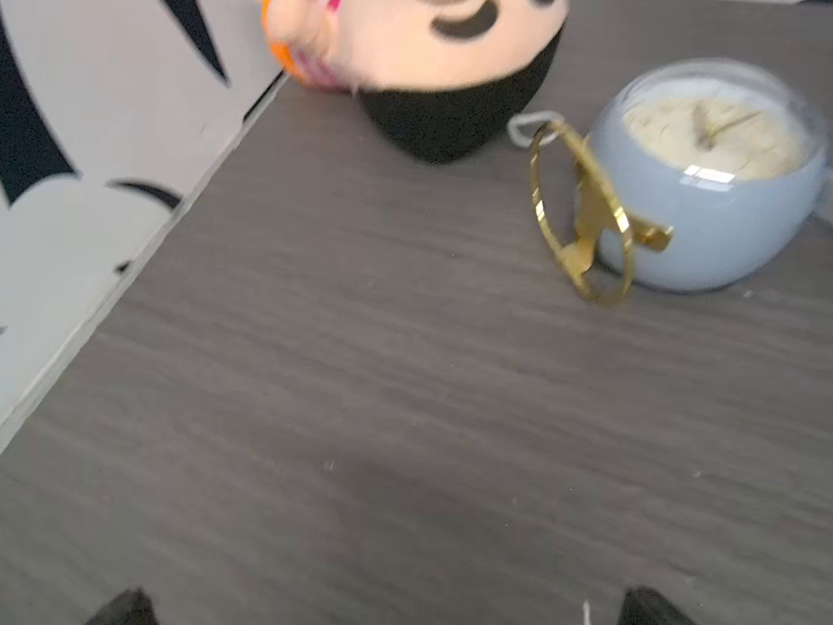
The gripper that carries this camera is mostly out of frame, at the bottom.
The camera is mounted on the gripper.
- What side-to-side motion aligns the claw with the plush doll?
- right by 1.7 cm
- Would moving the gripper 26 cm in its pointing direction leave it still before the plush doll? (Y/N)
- N
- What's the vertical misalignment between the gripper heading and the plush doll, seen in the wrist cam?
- up by 11.2 cm
